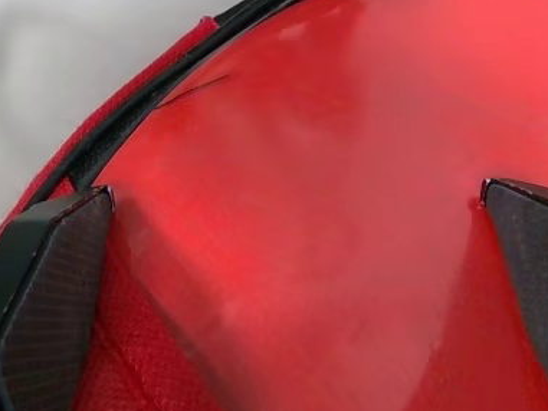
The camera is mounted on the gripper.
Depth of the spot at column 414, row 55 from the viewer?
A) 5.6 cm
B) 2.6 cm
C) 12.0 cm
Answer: C
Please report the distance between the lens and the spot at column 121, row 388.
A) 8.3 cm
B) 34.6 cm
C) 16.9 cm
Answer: A
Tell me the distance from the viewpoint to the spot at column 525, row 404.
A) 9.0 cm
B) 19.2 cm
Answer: A
